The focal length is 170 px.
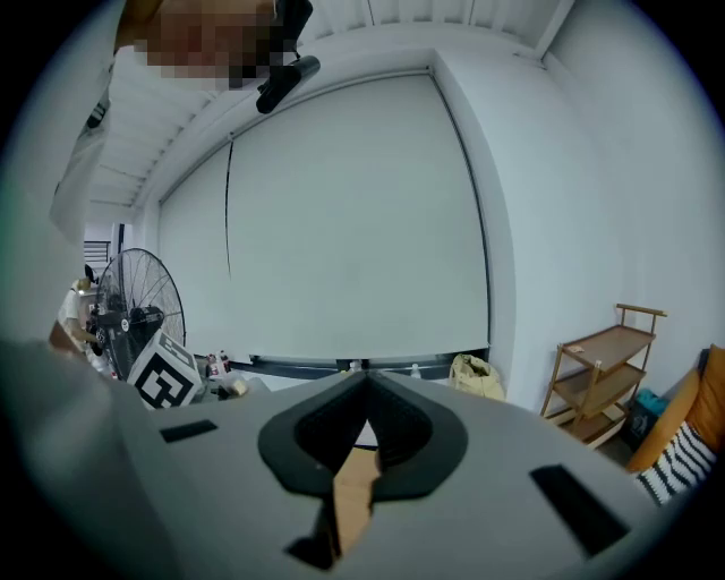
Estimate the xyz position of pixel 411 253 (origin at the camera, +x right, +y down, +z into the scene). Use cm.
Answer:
(24.5, -19.2, 89.1)

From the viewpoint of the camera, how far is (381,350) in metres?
0.963

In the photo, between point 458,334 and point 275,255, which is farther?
point 275,255

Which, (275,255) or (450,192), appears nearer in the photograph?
(450,192)

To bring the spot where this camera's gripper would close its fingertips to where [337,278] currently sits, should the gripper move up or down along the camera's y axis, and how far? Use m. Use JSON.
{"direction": "up", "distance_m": 0.115}

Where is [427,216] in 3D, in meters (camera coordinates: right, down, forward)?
(0.333, -0.390, 0.860)

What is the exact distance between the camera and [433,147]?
2.664ft

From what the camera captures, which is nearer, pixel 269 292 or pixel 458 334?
pixel 458 334

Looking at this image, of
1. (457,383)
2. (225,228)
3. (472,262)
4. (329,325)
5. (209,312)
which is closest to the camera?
(457,383)

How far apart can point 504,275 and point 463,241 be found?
277 millimetres

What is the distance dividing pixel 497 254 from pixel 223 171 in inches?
84.08

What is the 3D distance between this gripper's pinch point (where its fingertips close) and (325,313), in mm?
929

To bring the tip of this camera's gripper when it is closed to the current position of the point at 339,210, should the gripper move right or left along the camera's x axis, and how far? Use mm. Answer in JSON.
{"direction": "left", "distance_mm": 147}

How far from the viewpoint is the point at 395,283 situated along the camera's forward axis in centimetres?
91.8

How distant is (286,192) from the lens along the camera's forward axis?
3.231 feet

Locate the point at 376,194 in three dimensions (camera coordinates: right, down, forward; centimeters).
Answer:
(6.0, -53.3, 89.4)

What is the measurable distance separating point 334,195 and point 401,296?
704 mm

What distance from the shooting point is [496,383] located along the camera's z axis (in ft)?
2.157

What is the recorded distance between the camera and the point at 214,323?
1200 millimetres

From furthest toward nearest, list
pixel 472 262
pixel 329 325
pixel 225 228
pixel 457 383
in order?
1. pixel 225 228
2. pixel 329 325
3. pixel 472 262
4. pixel 457 383

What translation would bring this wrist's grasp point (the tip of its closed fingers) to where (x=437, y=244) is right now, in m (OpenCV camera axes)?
(0.392, -0.293, 0.758)

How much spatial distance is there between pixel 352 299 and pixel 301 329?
1.288ft

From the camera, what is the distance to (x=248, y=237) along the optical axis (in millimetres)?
1061

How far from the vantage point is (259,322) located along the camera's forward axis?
1.096 meters

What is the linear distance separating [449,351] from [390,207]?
0.879 meters

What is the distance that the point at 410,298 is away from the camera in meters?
0.912

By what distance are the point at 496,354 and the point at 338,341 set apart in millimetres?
927
